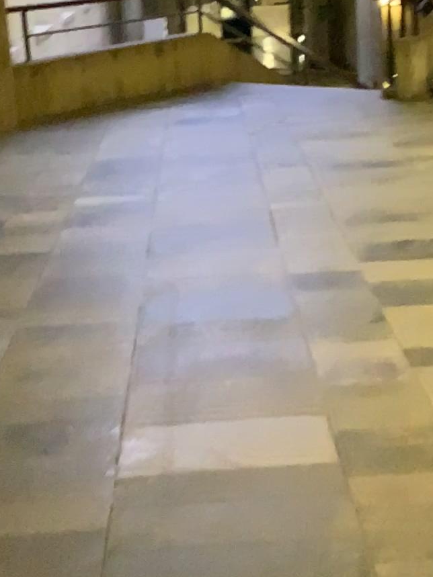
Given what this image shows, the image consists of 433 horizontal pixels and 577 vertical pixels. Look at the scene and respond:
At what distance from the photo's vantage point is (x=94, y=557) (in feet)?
8.38

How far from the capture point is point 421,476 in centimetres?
282

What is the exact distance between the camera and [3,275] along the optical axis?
4.58 metres

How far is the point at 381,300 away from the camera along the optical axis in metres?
4.07

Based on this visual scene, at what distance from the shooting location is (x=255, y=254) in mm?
4658

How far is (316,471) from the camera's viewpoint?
288 cm

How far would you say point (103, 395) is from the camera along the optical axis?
3.39 meters
